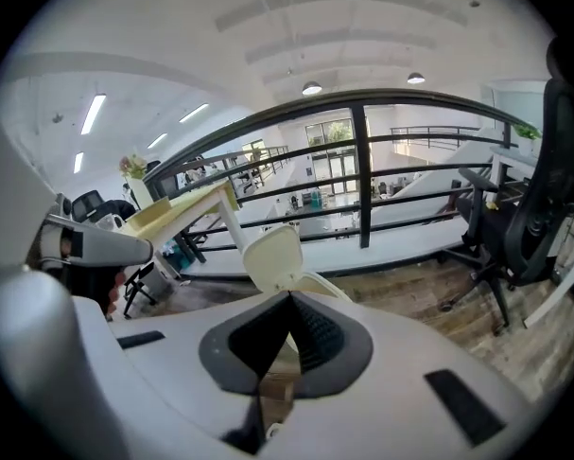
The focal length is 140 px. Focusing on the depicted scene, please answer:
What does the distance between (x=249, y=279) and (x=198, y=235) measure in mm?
554

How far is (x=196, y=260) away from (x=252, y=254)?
130.7 centimetres

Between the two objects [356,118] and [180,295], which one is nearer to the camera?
[356,118]

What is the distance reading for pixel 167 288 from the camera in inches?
47.68

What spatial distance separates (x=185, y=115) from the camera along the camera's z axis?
3.273 m

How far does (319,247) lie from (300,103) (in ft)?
2.974

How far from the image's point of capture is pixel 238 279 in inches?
42.90

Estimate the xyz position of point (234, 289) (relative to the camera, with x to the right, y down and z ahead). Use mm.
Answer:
(-408, 467, 1050)

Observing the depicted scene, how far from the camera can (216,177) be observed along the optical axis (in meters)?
0.783

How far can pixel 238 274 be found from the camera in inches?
41.97

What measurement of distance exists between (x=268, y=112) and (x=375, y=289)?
3.631ft

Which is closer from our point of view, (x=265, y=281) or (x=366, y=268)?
(x=265, y=281)

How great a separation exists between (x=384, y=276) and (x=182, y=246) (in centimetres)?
169.5

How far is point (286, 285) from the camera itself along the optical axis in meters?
0.508

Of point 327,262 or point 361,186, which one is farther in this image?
point 327,262

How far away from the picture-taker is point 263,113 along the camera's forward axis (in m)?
0.545

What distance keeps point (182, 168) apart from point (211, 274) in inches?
41.66

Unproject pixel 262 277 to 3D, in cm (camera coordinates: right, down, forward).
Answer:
(-7.7, 15.0, 43.3)

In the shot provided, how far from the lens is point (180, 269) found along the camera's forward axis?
129.0 centimetres

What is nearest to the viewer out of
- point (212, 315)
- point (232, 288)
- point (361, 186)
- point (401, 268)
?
point (212, 315)

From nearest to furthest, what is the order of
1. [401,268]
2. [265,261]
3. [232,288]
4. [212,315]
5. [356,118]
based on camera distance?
[212,315]
[265,261]
[356,118]
[401,268]
[232,288]

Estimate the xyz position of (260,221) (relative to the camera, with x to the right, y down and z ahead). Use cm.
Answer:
(-17.2, -5.8, 91.7)

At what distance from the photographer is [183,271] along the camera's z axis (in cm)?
126.2
